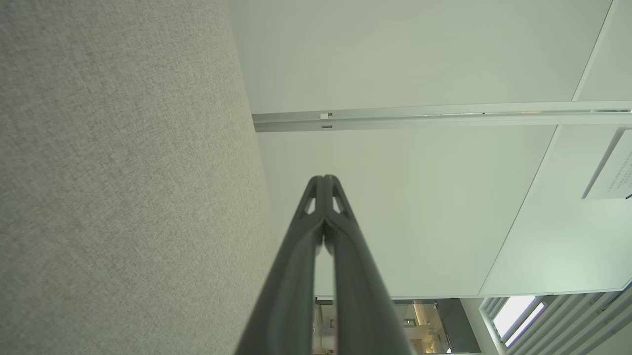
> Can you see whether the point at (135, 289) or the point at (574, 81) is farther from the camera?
the point at (574, 81)
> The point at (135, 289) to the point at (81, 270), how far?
0.046 m
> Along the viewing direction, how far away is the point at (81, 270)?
0.132 m
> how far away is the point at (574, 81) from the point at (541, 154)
0.258 m
